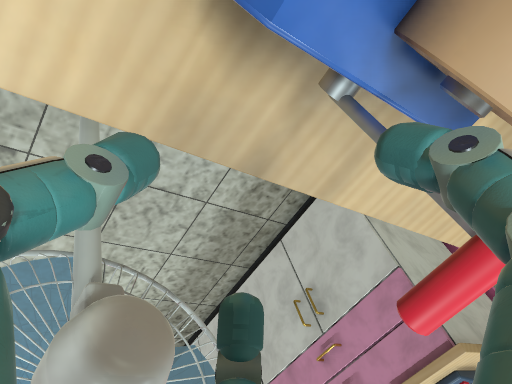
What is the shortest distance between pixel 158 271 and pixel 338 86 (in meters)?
1.710

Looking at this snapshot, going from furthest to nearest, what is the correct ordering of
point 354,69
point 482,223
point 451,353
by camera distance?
1. point 451,353
2. point 354,69
3. point 482,223

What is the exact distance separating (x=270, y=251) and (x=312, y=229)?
0.339 m

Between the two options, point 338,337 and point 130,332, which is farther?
point 338,337

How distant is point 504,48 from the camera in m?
0.170

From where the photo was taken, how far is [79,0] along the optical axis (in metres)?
0.251

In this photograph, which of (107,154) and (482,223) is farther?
(107,154)

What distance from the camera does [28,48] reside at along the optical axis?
260mm

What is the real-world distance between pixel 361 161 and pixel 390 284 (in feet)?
3.221

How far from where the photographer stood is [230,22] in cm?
28.8

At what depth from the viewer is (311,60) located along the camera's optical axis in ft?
1.076

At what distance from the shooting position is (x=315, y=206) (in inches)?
65.58

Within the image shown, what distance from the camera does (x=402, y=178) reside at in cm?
11.1

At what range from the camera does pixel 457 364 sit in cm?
108.2

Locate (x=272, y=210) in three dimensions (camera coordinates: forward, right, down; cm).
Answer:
(177.2, 7.5, 8.4)

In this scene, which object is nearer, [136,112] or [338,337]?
[136,112]

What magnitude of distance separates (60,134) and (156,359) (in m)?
1.119

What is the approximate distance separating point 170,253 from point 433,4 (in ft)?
5.508

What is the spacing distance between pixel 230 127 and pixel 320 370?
4.312 ft

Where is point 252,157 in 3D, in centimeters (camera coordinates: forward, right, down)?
(37.9, -0.3, -3.3)

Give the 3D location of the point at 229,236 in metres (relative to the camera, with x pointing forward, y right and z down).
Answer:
(1.803, -0.122, 0.205)

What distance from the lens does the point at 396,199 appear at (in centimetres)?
49.3

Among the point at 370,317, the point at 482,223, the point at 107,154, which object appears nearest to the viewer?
the point at 482,223
